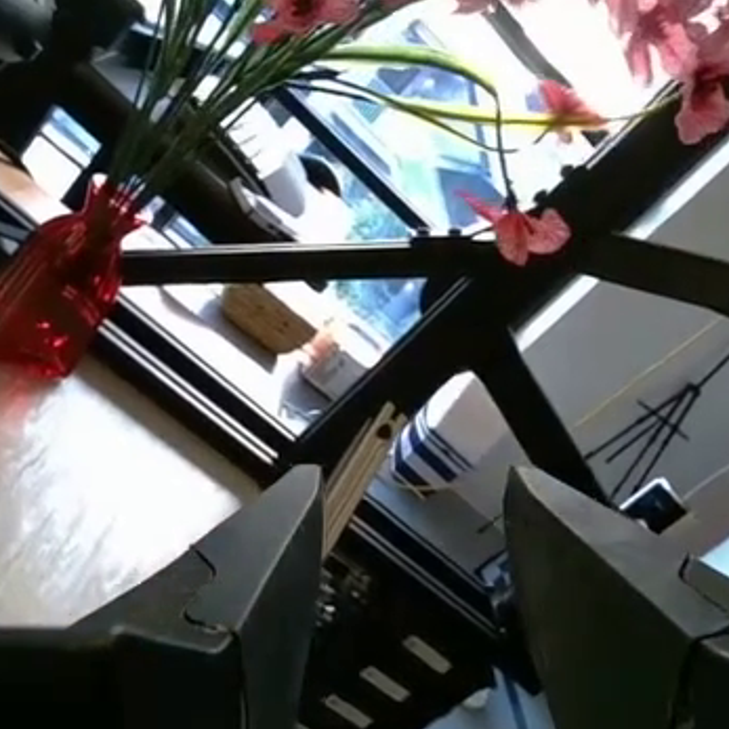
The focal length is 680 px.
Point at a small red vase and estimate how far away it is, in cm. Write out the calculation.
Location: (43, 303)
Edge pixels: (6, 364), (91, 221)
Size in pixels = sqrt((91 - 6)^2 + (364 - 221)^2) = 166 px
Physical size: about 9.4 cm
Depth = focal length * physical size / size in pixels = 680 * 9.4 / 166 = 38.5 cm
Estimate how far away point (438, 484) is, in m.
2.834
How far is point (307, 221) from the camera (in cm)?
89.3
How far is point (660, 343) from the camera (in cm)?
271.0
